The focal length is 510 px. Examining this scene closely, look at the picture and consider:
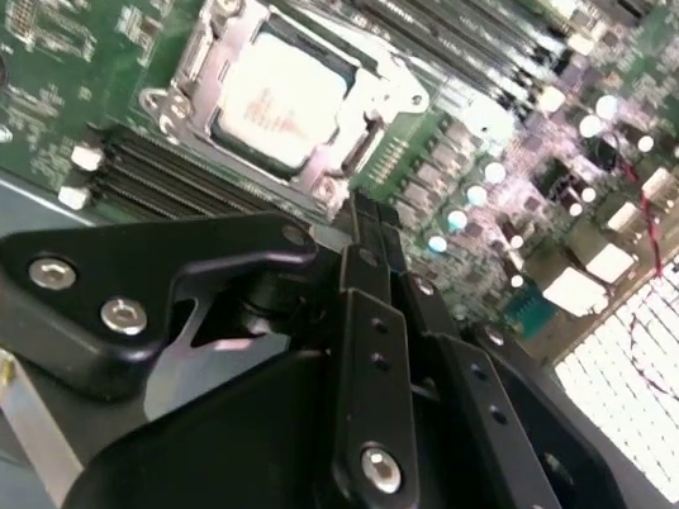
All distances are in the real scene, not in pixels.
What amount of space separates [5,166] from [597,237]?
26.3 cm

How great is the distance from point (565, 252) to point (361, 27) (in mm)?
134

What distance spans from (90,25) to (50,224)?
8.5 centimetres

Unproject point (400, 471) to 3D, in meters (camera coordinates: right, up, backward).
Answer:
(0.008, -0.028, -0.064)

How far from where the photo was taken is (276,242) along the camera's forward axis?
106 mm

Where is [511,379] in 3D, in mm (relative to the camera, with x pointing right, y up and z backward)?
(36, -26, -105)

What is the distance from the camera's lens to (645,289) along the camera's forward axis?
8.23 inches

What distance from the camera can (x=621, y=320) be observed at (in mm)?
213

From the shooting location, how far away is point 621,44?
19.7 centimetres

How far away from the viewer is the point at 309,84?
196 mm

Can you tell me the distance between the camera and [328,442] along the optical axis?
65mm

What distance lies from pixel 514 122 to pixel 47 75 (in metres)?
0.193

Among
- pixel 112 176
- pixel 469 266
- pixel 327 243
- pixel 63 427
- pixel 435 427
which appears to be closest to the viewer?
pixel 63 427

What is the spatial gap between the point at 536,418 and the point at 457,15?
151 millimetres

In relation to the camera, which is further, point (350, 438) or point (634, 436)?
point (634, 436)

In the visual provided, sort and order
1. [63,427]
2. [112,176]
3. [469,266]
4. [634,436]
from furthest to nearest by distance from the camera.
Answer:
[469,266], [112,176], [634,436], [63,427]

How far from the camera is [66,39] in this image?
0.194 metres

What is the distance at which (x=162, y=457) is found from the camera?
5.8 cm

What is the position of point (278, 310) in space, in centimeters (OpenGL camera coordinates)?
(-1.3, -1.2, -10.9)

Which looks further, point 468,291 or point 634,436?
point 468,291

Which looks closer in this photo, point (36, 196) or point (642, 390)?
point (642, 390)

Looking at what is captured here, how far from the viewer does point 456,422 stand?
0.082 m
